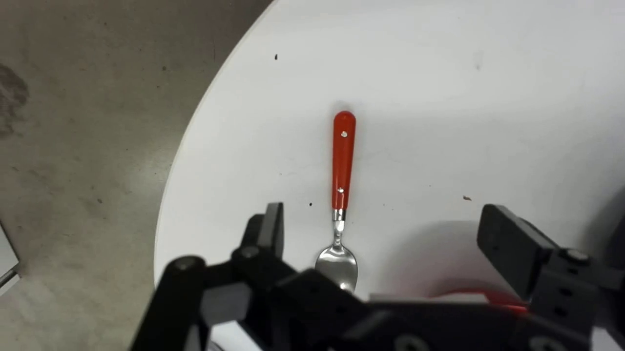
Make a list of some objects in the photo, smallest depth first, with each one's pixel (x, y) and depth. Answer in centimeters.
- red object: [344, 122], 27.6 cm
- red handled spoon: [336, 262], 33.8 cm

